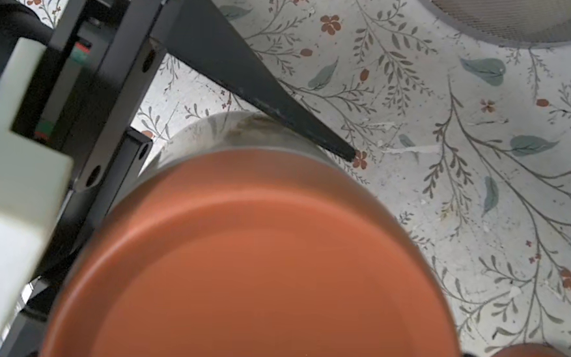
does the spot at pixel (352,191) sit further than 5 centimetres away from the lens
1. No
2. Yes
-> 2. Yes
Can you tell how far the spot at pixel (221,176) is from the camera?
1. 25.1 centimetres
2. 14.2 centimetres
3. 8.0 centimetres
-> 3. 8.0 centimetres
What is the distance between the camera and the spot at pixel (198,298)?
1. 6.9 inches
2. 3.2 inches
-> 2. 3.2 inches
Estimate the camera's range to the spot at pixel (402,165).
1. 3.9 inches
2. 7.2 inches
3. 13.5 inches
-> 3. 13.5 inches
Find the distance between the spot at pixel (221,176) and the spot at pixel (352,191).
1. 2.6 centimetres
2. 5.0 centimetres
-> 1. 2.6 centimetres
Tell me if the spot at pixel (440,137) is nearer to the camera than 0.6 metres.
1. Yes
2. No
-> 1. Yes
